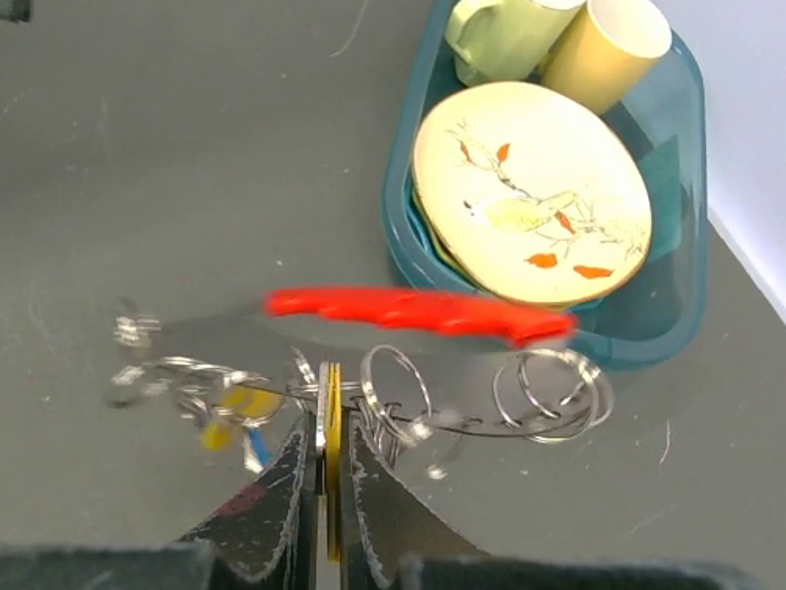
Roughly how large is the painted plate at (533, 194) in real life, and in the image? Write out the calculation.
Physical size ≈ 19.5 cm
Opposite edges: (471, 90), (593, 297)
Size in the image = √((593 - 471)² + (297 - 90)²) = 240 px
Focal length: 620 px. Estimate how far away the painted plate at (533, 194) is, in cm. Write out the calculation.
Distance from the camera = focal length × physical size / size in the image = 620 × 19.5 / 240 = 50.4 cm
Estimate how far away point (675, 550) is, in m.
0.458
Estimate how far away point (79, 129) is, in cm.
45.9
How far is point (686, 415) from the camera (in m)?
0.506
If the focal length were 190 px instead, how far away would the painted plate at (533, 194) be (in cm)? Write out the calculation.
Distance from the camera = focal length × physical size / size in the image = 190 × 19.5 / 240 = 15.4 cm
